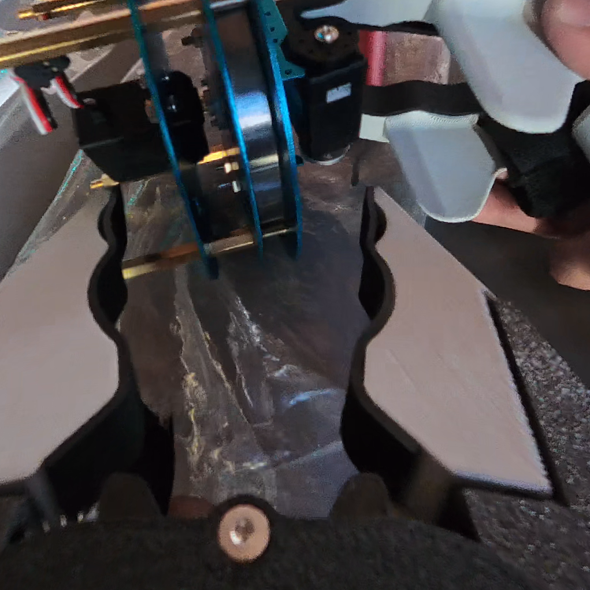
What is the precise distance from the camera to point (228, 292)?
19.0 centimetres

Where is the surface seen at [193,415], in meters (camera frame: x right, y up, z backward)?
(-0.038, -0.041, -0.173)

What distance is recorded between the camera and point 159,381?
0.177 m

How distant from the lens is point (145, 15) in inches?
3.83

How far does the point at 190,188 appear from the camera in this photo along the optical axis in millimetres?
125

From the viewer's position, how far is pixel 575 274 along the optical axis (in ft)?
0.544

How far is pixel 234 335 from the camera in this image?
0.184 meters

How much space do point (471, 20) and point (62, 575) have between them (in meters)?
0.152

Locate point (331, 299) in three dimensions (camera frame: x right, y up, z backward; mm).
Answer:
(13, 1, -191)

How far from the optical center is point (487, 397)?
7.8 cm

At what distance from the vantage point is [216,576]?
0.052 meters

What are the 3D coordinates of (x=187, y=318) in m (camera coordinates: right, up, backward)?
(-0.044, -0.007, -0.186)

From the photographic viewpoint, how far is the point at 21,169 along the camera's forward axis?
21.2cm
